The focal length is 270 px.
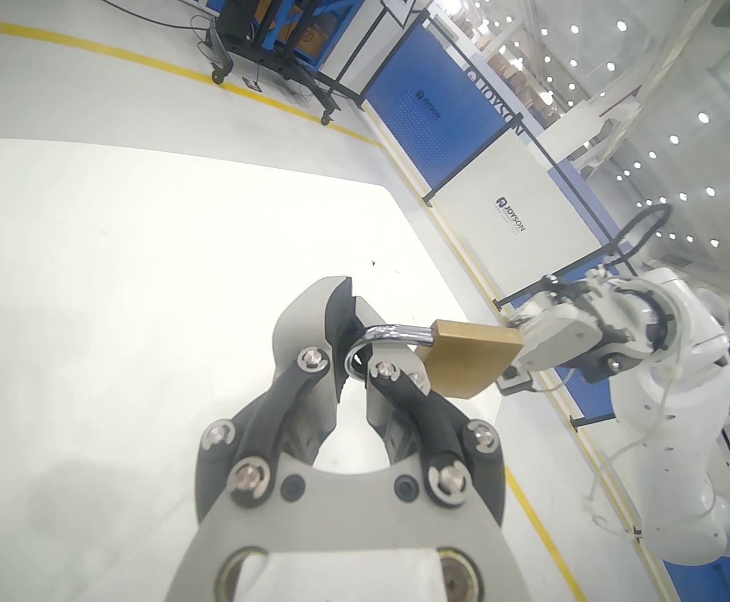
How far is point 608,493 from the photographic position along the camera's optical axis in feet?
8.372

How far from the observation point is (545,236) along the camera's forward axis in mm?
2582

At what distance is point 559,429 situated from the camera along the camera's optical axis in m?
2.587

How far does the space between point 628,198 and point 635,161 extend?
0.575 metres

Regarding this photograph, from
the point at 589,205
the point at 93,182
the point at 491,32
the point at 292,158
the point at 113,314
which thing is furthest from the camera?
the point at 491,32

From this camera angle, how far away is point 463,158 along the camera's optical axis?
284.1 centimetres

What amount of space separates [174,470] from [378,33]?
3811mm

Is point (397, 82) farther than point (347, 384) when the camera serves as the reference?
Yes

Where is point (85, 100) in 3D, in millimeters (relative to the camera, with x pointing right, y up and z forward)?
(-1098, 817, 992)

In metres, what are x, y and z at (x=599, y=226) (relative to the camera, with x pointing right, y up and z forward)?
(2.193, 0.660, 2.319)

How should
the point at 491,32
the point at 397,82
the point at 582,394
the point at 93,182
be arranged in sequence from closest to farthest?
the point at 93,182 < the point at 582,394 < the point at 397,82 < the point at 491,32

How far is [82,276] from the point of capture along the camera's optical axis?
206 mm

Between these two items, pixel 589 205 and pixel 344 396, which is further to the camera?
pixel 589 205

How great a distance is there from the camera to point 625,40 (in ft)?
10.423

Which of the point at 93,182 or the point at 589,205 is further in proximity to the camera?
the point at 589,205

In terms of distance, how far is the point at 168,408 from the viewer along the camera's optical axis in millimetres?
206

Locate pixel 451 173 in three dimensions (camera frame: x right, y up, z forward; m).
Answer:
(1.063, 1.397, 2.949)

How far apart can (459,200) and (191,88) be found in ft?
8.520

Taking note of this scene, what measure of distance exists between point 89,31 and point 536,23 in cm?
540.3

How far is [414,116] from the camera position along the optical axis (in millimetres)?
3013

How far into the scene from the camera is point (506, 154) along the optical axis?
8.544ft

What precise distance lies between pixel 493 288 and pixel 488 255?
375 mm

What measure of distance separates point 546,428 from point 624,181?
173.70 inches
